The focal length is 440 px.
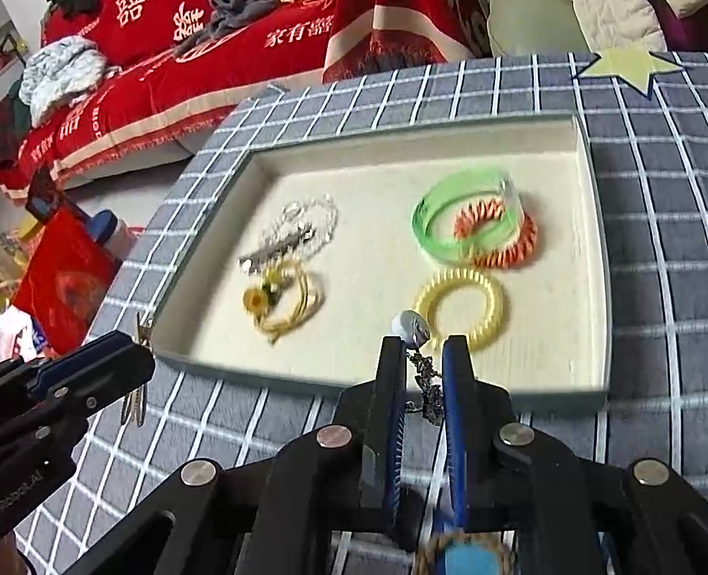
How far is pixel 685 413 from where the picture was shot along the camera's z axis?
16.8 cm

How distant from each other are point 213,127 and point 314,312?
3.987ft

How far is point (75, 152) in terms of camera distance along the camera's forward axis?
1.581m

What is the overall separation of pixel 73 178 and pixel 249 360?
202.5 centimetres

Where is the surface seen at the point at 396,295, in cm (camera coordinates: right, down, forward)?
(2.6, 0.5, 27.7)

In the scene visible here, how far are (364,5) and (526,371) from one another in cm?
90.1

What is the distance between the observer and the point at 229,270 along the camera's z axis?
35.3cm

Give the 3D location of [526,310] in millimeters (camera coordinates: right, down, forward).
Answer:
(98, 14, 238)

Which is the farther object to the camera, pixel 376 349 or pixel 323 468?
pixel 376 349

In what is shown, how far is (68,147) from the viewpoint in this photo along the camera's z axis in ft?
5.212

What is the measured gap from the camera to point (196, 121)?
1266mm

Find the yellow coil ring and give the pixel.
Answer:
(465, 300)

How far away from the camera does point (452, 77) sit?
41.7 centimetres

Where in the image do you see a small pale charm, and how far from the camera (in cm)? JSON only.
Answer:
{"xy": [409, 325], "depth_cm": 13.6}

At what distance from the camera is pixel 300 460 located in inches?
2.89

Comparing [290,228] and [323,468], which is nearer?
[323,468]

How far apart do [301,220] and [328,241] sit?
41 millimetres

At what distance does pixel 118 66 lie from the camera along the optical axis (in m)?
1.794

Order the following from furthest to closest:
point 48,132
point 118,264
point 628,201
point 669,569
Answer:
point 48,132, point 118,264, point 628,201, point 669,569
